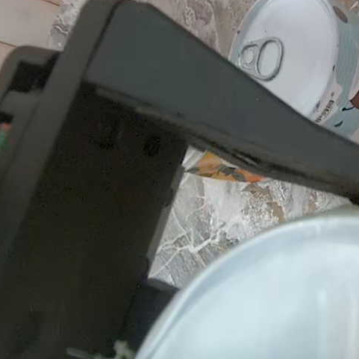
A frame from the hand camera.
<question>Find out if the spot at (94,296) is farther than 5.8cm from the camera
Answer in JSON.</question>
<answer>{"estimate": true}</answer>
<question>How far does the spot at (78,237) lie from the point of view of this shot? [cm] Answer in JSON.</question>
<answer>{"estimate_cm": 12.8}</answer>
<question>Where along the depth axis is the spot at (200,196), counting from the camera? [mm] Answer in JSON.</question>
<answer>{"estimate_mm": 376}</answer>
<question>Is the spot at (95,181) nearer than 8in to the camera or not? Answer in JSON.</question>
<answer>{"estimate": true}</answer>
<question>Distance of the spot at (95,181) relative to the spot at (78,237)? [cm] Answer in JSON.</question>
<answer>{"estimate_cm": 1.2}</answer>
